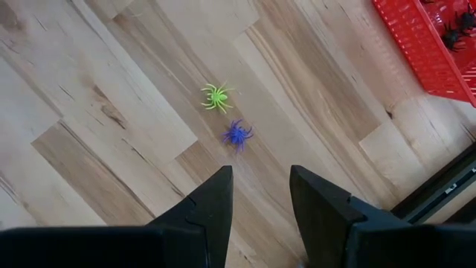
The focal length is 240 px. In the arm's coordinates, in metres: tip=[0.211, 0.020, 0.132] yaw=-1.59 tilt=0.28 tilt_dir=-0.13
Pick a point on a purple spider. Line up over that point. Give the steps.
Purple spider: pixel (239, 134)
Spot straight below the gripper: (248, 140)
Gap right in the picture ≈ -0.009 m
Gap up in the picture ≈ 0.007 m
Picture right, in the arm's axes = (cos(yaw), sin(yaw)) = (cos(-1.59), sin(-1.59)) = (-0.019, -1.000)
Picture up, in the arm's axes = (-sin(yaw), cos(yaw)) = (1.000, -0.019)
Move = gap right × picture right + gap up × picture up = -0.009 × (-0.019, -1.000) + 0.007 × (1.000, -0.019) = (0.007, 0.009) m
New position = tip + move = (0.211, 0.020) + (0.007, 0.009) = (0.218, 0.029) m
Length of the move = √(0.007² + 0.009²) = 0.011 m
Already lined up (within 0.02 m)? 0.011 < 0.02, so yes
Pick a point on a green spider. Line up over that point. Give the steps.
Green spider: pixel (217, 96)
Spot straight below the gripper: (248, 140)
Gap right in the picture ≈ -0.031 m
Gap up in the picture ≈ 0.045 m
Picture right, in the arm's axes = (cos(yaw), sin(yaw)) = (cos(-1.59), sin(-1.59)) = (-0.019, -1.000)
Picture up, in the arm's axes = (-sin(yaw), cos(yaw)) = (1.000, -0.019)
Move = gap right × picture right + gap up × picture up = -0.031 × (-0.019, -1.000) + 0.045 × (1.000, -0.019) = (0.046, 0.030) m
New position = tip + move = (0.211, 0.020) + (0.046, 0.030) = (0.257, 0.050) m
Length of the move = √(0.046² + 0.030²) = 0.055 m
Already lined up (within 0.02 m)? 0.055 ≥ 0.02, so no
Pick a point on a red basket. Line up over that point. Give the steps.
Red basket: pixel (415, 19)
Spot straight below the gripper: (248, 140)
Gap right in the picture ≈ 0.148 m
Gap up in the picture ≈ 0.112 m
Picture right, in the arm's axes = (cos(yaw), sin(yaw)) = (cos(-1.59), sin(-1.59)) = (-0.019, -1.000)
Picture up, in the arm's axes = (-sin(yaw), cos(yaw)) = (1.000, -0.019)
Move = gap right × picture right + gap up × picture up = 0.148 × (-0.019, -1.000) + 0.112 × (1.000, -0.019) = (0.109, -0.150) m
New position = tip + move = (0.211, 0.020) + (0.109, -0.150) = (0.320, -0.130) m
Length of the move = √(0.109² + (-0.150)²) = 0.185 m
Already lined up (within 0.02 m)? 0.185 ≥ 0.02, so no
